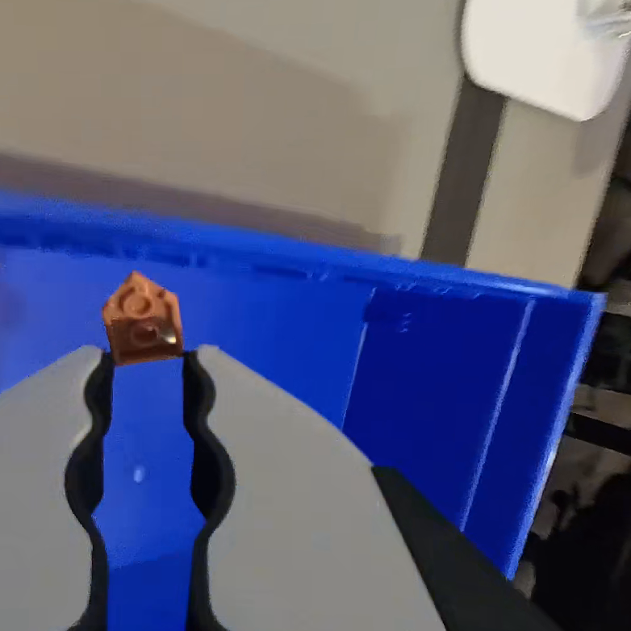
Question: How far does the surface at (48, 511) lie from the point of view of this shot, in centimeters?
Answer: ~8 centimeters.

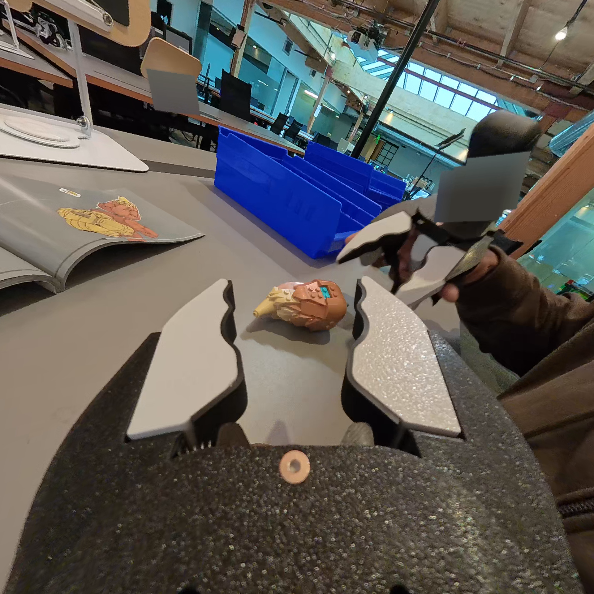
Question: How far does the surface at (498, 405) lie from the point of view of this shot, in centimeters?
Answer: ~6 centimeters.

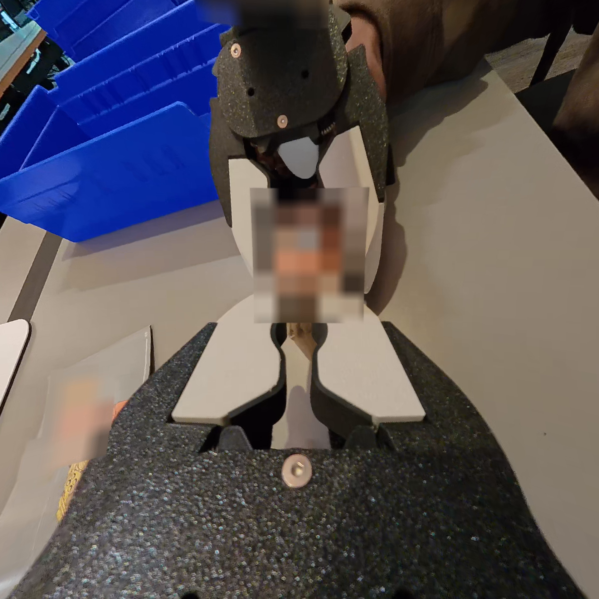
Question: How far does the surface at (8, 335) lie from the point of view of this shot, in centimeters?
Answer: ~31 centimeters.

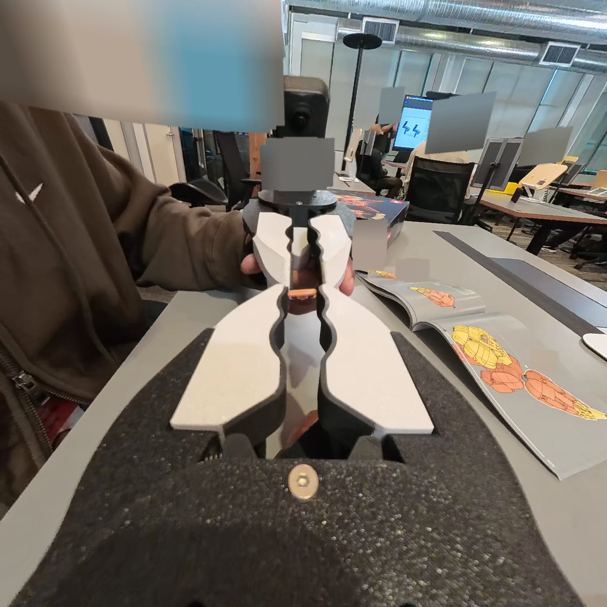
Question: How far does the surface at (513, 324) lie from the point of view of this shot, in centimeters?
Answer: ~32 centimeters.

